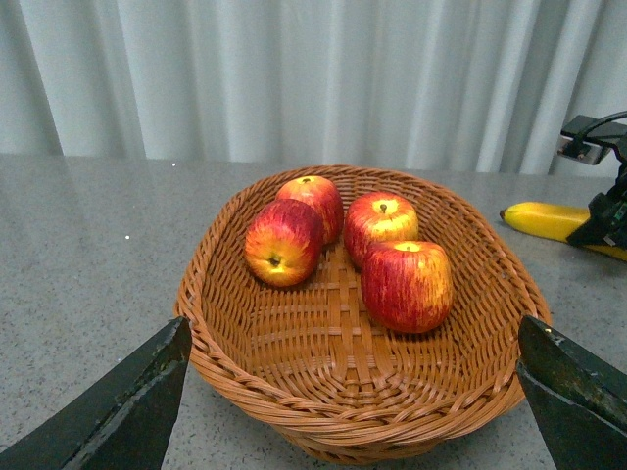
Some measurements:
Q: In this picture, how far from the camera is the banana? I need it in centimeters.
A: 45.3
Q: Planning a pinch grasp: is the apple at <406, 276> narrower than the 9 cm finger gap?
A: yep
